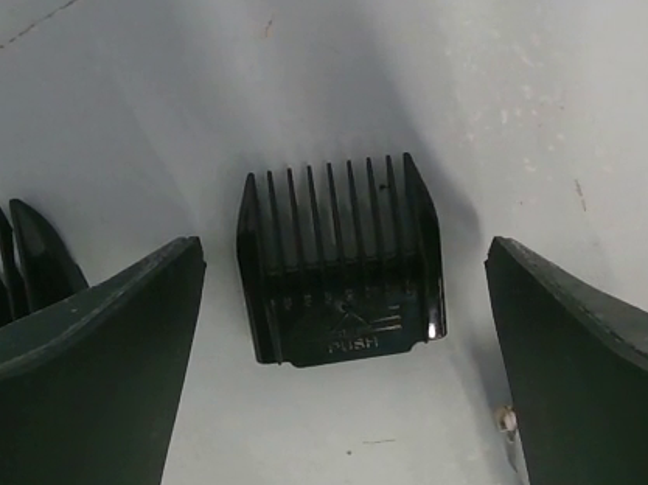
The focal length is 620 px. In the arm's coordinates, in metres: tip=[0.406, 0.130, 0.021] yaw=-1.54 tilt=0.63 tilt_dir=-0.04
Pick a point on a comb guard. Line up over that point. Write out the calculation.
Comb guard: at (339, 282)
Where the gripper would land: (340, 242)
Gap right in the picture ≈ 0.000 m
Gap up in the picture ≈ -0.010 m
Picture right, in the arm's axes = (cos(yaw), sin(yaw)) = (cos(-1.54), sin(-1.54)) = (0.031, -1.000)
Picture up, in the arm's axes = (-sin(yaw), cos(yaw)) = (1.000, 0.031)
Move = gap right × picture right + gap up × picture up = 0.000 × (0.031, -1.000) + (-0.010) × (1.000, 0.031) = (-0.010, 0.000) m
New position = tip + move = (0.406, 0.130) + (-0.010, 0.000) = (0.396, 0.130) m
Length of the move = √((-0.010)² + 0.000²) = 0.010 m
Lined up already (within 0.02 m)? 0.010 < 0.02, so yes
